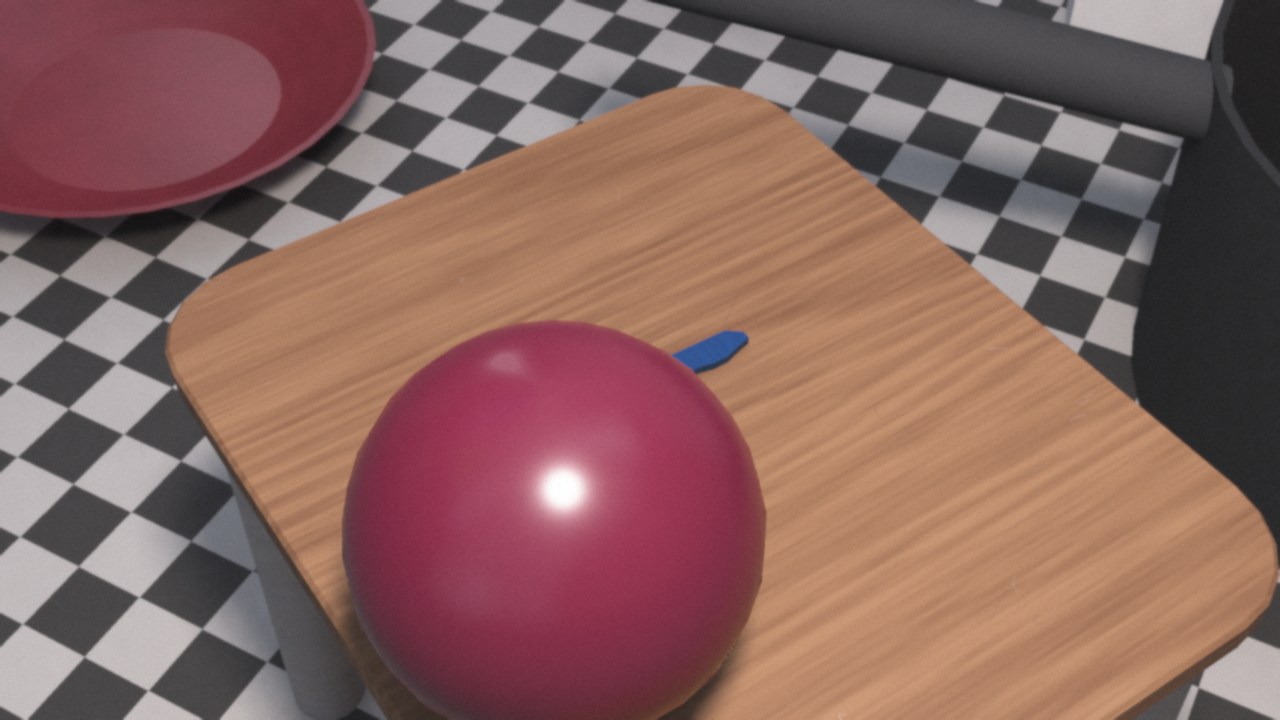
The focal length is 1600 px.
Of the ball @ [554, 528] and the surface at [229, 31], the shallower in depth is the ball @ [554, 528].
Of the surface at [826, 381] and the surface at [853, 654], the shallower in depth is the surface at [853, 654].
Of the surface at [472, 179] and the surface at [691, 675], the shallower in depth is the surface at [691, 675].
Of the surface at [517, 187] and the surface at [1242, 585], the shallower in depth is the surface at [1242, 585].
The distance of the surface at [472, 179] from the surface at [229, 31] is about 31.2cm.
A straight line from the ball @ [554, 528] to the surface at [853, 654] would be 7.9cm long.
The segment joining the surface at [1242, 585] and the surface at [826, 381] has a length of 8.7cm.
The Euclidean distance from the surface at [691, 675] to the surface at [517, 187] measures 15.8cm.
